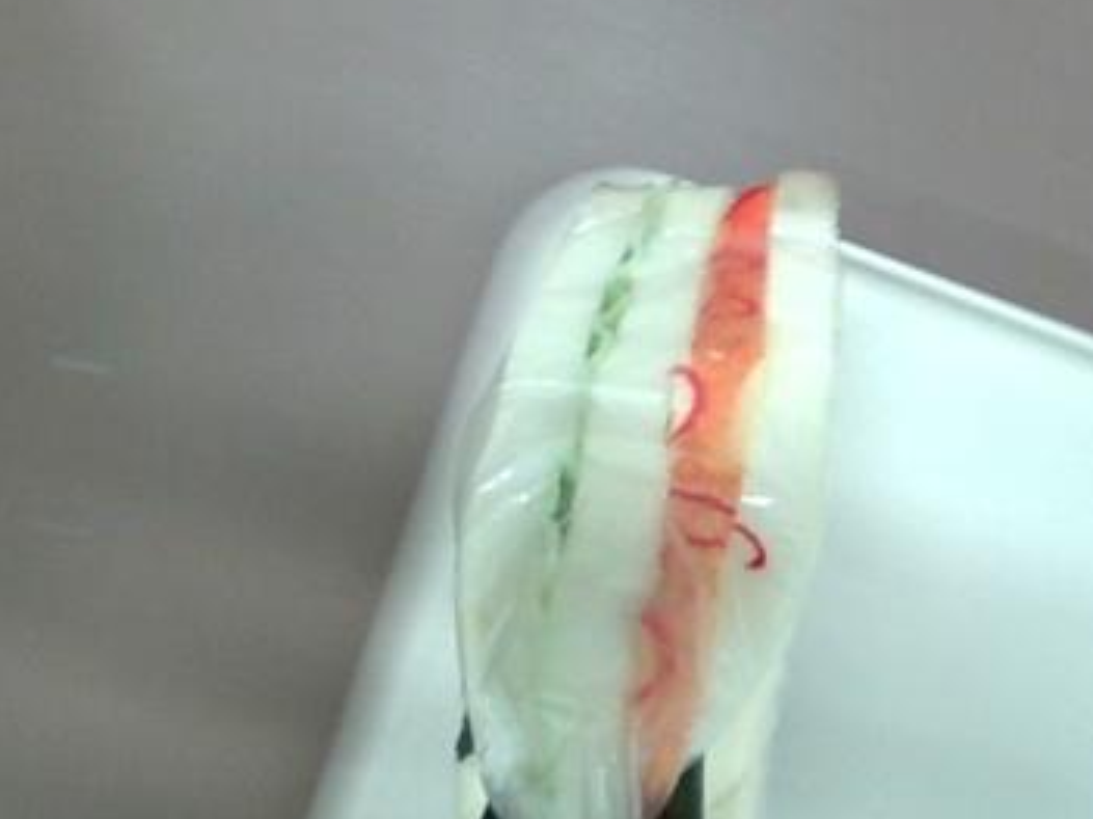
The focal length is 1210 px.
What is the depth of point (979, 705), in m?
0.322
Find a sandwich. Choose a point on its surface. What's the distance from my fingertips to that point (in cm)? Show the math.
Where the fingertips would meet: pixel (610, 801), depth ≈ 16.3 cm
Sandwich: pixel (643, 555), depth ≈ 14.2 cm
Ahead = object depth − fingertip depth = 14.2 − 16.3 = -2.1 cm
Right of the fingertips ≈ 0.5 cm
Down from the fingertips ≈ -3.6 cm
Distance = √(ahead² + right² + down²) = √((-2.1)² + 0.5² + (-3.6)²) = 4.2 cm
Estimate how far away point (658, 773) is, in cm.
13.5
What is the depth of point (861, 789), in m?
0.323
